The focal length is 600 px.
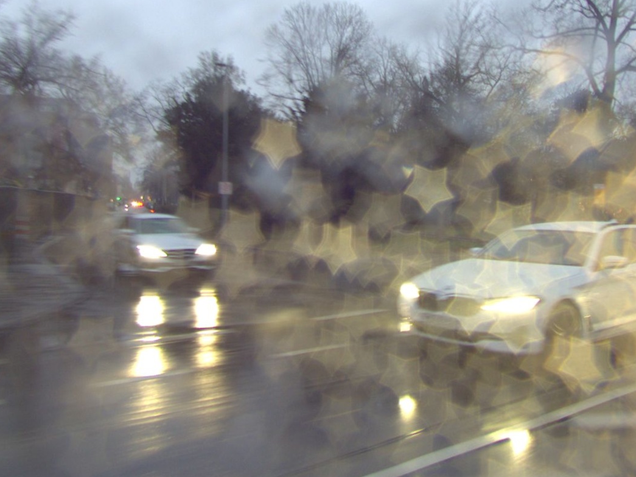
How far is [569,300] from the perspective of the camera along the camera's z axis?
6.60m

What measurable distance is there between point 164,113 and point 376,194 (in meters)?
16.9

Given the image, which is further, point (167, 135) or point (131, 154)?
point (131, 154)

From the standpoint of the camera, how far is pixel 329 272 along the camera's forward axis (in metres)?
26.9

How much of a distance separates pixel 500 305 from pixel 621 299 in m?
1.78

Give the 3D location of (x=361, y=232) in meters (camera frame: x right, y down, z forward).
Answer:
(2.08, -0.29, 28.97)

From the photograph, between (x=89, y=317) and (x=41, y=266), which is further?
(x=41, y=266)

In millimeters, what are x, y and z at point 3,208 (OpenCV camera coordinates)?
(-15215, -1367, 28565)

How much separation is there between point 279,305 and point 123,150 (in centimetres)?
6406

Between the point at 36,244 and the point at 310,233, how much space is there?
12306 mm

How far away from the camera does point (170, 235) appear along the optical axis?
14.5 meters

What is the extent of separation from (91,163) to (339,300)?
60.0 metres

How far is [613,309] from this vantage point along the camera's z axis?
7084 millimetres

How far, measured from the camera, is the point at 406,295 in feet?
24.0

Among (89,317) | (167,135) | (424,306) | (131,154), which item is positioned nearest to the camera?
(424,306)

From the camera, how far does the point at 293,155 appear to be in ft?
122

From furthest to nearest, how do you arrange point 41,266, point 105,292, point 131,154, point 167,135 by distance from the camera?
point 131,154, point 167,135, point 41,266, point 105,292

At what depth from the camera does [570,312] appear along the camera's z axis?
6.47 m

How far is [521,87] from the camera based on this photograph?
2729 centimetres

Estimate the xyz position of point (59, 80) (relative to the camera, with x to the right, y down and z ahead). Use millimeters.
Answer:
(-14533, -8583, 33084)

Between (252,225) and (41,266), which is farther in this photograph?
(252,225)

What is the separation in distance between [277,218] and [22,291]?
20.0m

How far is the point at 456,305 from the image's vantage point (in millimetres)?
6509
